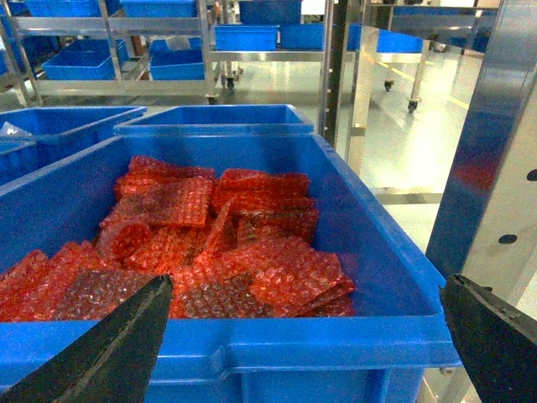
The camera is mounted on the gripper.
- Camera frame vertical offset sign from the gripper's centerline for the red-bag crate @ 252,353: down
